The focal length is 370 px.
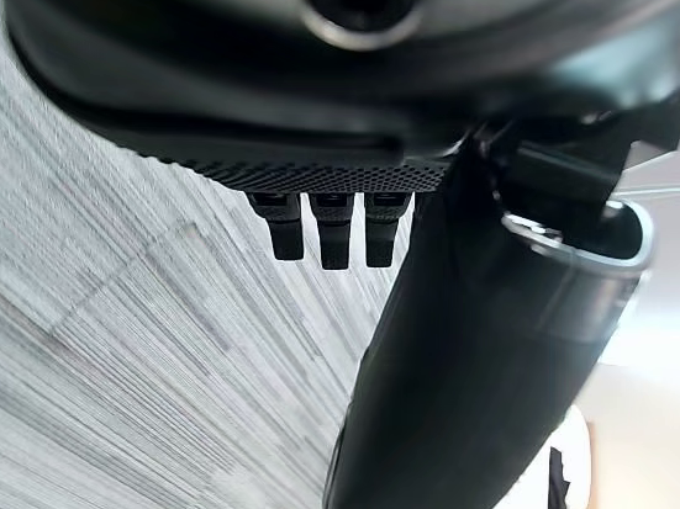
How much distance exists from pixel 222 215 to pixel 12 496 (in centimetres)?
51.7

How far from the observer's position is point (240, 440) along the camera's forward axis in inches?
34.66

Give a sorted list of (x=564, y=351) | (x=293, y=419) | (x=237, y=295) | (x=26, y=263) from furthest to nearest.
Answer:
(x=293, y=419)
(x=237, y=295)
(x=26, y=263)
(x=564, y=351)

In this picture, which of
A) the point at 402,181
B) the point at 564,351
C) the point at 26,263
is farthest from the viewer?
the point at 26,263

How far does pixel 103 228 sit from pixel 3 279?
0.131m

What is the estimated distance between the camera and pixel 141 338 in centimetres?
64.9

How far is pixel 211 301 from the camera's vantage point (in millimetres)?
753

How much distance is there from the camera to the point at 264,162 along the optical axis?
2.86 inches

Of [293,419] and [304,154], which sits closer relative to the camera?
[304,154]

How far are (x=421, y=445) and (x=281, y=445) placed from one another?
1.094m

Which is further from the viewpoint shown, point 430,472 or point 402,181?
point 402,181

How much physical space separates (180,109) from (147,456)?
0.809m

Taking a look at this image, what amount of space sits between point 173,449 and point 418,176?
827 mm

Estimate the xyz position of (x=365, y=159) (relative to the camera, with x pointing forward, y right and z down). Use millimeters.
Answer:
(67, 5, -17)

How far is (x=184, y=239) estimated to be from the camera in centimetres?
68.3

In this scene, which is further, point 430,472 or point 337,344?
point 337,344

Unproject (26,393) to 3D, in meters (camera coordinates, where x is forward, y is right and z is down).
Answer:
(0.533, -0.429, 0.192)

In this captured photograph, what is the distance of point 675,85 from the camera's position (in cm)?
5.0

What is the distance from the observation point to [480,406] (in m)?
0.061

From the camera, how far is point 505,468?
0.066 m

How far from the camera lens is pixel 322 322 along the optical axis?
1120 mm

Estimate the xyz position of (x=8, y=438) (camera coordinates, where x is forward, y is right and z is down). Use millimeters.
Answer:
(523, -449, 249)
